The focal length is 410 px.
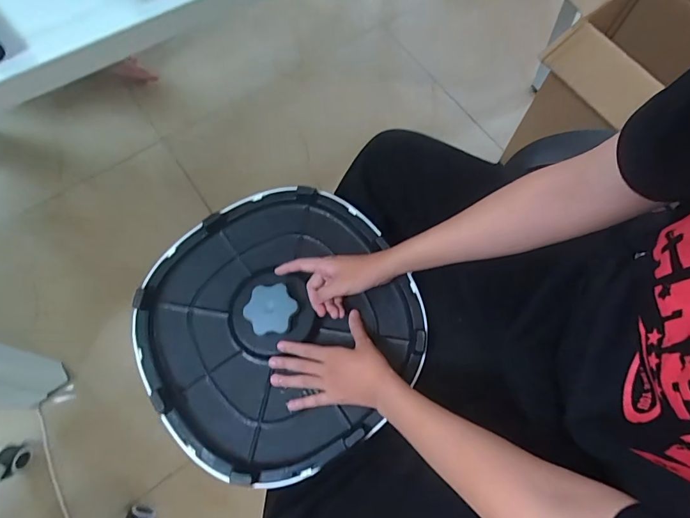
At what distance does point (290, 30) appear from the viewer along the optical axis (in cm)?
127.1

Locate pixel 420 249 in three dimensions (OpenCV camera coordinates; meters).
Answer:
(0.099, -0.013, 0.527)

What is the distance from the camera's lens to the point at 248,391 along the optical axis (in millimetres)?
595

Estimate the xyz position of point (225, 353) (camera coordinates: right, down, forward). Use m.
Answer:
(-0.176, 0.140, 0.615)

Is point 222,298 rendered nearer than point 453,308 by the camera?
No

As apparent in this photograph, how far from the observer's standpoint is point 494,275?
54.5cm

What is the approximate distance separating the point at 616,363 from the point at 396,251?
280 millimetres

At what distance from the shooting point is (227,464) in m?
0.551

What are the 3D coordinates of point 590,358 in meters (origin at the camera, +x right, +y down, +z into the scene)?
(0.249, 0.101, 0.396)

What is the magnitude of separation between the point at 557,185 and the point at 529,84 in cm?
107.7

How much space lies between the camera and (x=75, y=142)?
1246 mm

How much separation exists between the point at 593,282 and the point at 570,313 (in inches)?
1.70

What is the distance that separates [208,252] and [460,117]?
92.0 centimetres

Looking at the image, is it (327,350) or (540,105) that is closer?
(327,350)

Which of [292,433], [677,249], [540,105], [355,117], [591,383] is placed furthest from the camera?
[355,117]

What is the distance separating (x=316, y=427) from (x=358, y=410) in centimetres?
6.3

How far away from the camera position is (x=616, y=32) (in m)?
0.799

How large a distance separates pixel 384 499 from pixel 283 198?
45.0 cm

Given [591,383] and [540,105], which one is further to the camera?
[540,105]

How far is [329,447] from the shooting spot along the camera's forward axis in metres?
0.548

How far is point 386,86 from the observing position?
122.5 centimetres

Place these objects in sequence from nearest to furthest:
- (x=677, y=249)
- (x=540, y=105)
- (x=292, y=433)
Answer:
(x=677, y=249)
(x=292, y=433)
(x=540, y=105)

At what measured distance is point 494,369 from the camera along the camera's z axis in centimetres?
52.2
